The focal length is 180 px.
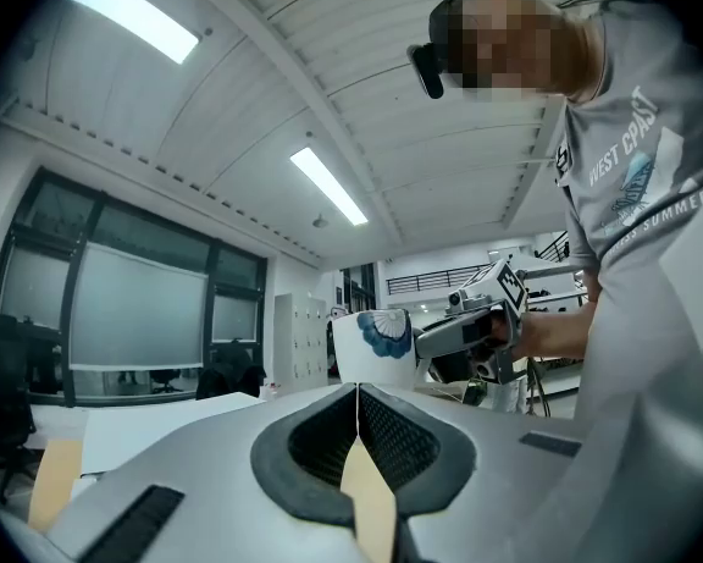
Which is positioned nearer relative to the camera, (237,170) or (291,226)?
(237,170)

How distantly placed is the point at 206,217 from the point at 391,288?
4.441 metres

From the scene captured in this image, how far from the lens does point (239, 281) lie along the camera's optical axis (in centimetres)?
285.3

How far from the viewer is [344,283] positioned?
5027mm

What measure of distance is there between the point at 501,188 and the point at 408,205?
4.447 ft

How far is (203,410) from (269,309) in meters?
2.760

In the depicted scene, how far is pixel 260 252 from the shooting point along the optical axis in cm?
303.4

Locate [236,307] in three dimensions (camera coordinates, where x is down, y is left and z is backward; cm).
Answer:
(38.3, 181.6, -263.0)

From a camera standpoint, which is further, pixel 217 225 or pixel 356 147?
pixel 217 225

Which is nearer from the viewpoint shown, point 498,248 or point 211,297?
point 211,297

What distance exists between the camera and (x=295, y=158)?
1327 millimetres

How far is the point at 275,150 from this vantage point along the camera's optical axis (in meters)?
1.587

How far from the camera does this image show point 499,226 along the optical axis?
8.867 ft

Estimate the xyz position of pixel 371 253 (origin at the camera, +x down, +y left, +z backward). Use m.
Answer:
(-0.574, -0.407, -3.724)

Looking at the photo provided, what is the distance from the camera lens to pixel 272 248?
3.053 m

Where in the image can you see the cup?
(377, 346)

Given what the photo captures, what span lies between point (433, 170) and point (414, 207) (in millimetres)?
712

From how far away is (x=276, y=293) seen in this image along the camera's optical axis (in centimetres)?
299.4
